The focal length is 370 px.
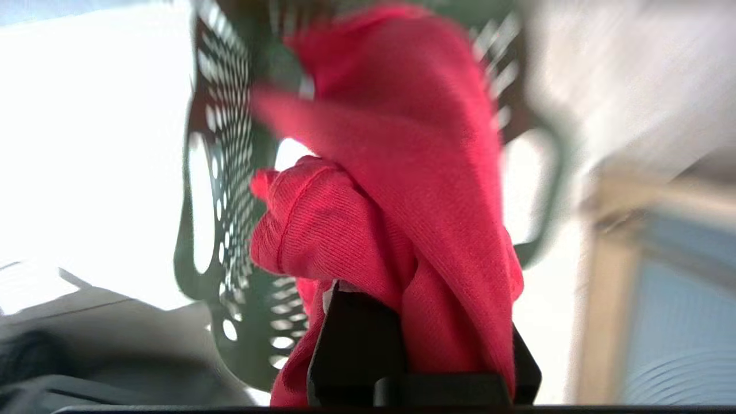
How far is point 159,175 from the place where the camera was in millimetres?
570

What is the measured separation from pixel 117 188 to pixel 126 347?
26.6 centimetres

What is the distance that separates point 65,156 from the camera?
1.743 feet

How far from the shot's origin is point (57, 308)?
0.57 m

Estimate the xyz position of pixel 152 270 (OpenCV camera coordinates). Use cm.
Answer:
(-34.9, 10.0, 59.5)

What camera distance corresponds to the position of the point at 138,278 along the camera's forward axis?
0.59 metres

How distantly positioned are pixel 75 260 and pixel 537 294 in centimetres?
86.5

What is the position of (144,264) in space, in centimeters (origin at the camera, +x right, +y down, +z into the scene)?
(-36.0, 9.0, 59.0)

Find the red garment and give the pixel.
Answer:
[402,190]

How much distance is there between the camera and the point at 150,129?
21.80 inches

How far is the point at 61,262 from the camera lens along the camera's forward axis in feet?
1.82

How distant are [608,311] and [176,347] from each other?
0.82 metres

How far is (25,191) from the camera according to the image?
526 mm

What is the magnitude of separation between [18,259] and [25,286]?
44 millimetres

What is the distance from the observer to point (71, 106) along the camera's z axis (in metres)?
0.52
